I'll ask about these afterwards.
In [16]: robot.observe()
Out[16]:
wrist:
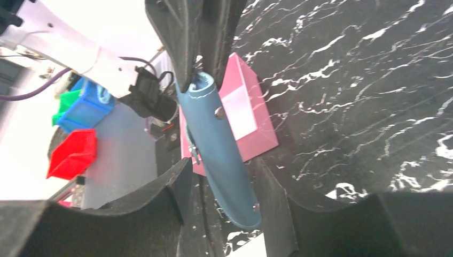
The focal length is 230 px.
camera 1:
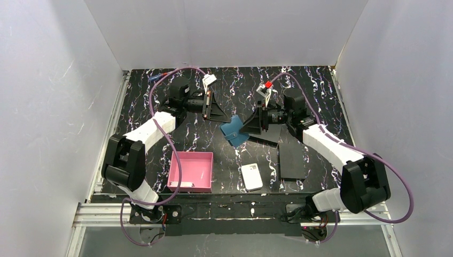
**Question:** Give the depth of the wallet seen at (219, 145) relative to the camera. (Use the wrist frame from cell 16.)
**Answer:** roughly 127 mm

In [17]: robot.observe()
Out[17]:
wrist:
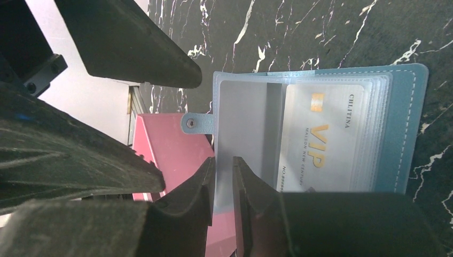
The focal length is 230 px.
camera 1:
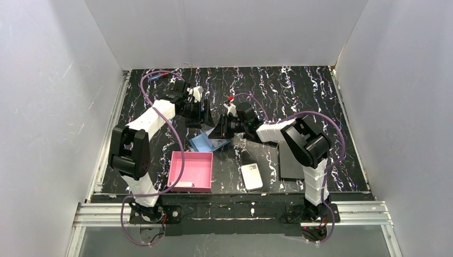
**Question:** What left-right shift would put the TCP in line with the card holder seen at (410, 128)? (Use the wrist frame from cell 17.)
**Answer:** right 94 mm

